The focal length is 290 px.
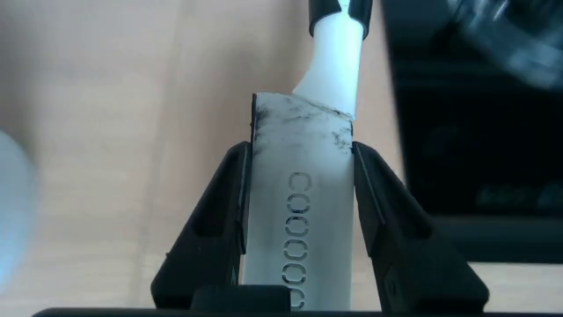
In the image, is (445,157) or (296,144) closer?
(296,144)

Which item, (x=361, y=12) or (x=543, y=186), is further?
(x=543, y=186)

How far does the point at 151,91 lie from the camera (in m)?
0.273

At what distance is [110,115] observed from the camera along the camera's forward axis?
264mm

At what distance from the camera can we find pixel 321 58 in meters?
0.143

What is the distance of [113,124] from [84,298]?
14.3 centimetres

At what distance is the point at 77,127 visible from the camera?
10.18 inches

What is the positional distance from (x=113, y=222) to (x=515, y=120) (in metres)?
0.356

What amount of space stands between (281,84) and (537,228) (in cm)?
24.4

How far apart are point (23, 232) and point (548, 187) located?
0.415 meters

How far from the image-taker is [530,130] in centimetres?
25.0

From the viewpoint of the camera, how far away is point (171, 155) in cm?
25.5

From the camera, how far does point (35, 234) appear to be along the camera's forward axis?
227 mm

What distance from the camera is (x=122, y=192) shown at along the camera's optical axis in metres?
0.242

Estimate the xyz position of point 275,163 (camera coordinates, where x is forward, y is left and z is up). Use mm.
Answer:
(125, 1, -2)

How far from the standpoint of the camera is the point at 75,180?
24.5cm

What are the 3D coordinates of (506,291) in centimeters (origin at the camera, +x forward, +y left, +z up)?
(20.9, -16.8, -9.7)

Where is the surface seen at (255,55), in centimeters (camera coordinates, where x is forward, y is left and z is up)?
(27.9, 2.1, 10.0)

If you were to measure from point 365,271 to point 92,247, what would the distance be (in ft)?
0.688

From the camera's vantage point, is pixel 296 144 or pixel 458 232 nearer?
pixel 296 144

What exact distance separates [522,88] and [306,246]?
0.279 m
